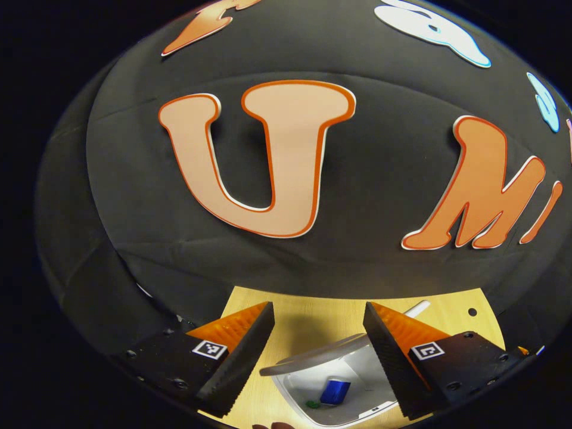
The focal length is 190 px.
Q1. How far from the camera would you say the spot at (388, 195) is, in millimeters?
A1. Depth: 266 mm.

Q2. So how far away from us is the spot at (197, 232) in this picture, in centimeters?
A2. 42.2 cm, roughly.

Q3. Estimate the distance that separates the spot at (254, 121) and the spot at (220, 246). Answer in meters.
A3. That's roughly 0.342 m.

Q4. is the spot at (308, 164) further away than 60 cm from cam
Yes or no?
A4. No

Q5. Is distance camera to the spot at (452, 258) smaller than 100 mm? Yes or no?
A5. No

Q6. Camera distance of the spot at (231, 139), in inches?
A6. It's roughly 10.2 in from the lens.

